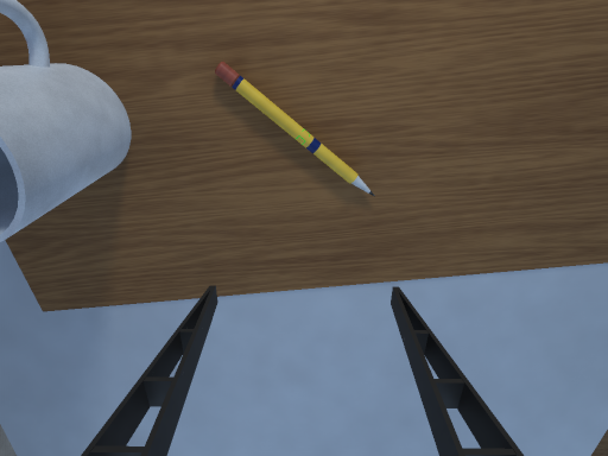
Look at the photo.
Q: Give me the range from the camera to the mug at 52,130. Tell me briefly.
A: Seen from the camera, the mug at 52,130 lies at a depth of 18.0 cm.
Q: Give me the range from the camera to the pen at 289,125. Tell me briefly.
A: Seen from the camera, the pen at 289,125 lies at a depth of 25.3 cm.
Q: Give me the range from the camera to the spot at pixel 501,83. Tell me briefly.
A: Seen from the camera, the spot at pixel 501,83 lies at a depth of 25.2 cm.
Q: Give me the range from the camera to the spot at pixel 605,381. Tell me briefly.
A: Seen from the camera, the spot at pixel 605,381 lies at a depth of 39.1 cm.
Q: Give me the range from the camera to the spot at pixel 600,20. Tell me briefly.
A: Seen from the camera, the spot at pixel 600,20 lies at a depth of 23.6 cm.
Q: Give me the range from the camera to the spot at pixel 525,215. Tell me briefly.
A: Seen from the camera, the spot at pixel 525,215 lies at a depth of 29.8 cm.
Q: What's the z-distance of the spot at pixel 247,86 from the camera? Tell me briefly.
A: The spot at pixel 247,86 lies at roughly 24.2 cm from the camera.
